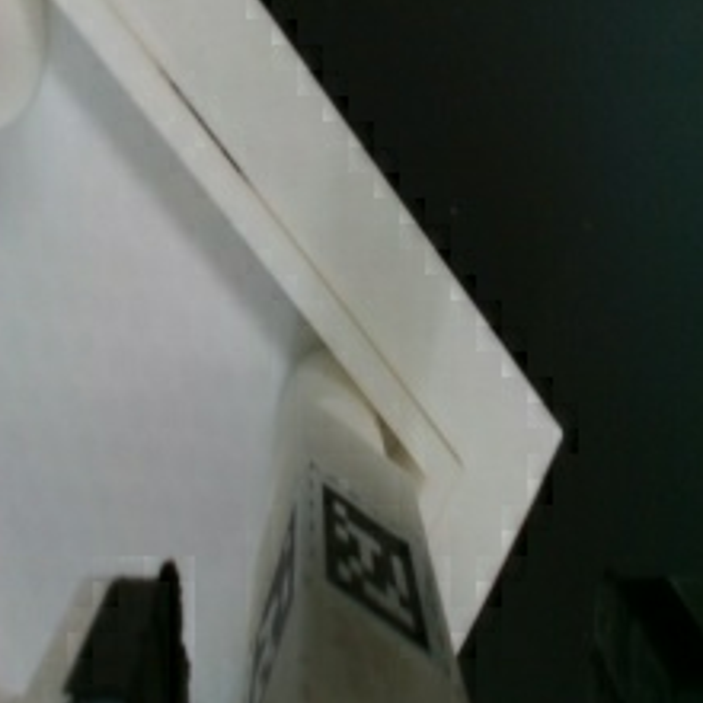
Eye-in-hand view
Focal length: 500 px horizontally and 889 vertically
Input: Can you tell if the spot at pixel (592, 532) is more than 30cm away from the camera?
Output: no
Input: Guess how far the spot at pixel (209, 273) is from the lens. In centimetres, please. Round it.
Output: approx. 15cm
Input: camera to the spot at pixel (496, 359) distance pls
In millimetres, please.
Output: approx. 134mm
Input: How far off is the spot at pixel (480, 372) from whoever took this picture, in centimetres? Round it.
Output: approx. 13cm
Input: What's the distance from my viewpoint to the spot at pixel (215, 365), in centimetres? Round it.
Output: approx. 15cm
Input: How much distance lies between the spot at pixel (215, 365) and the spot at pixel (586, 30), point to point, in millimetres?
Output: approx. 125mm
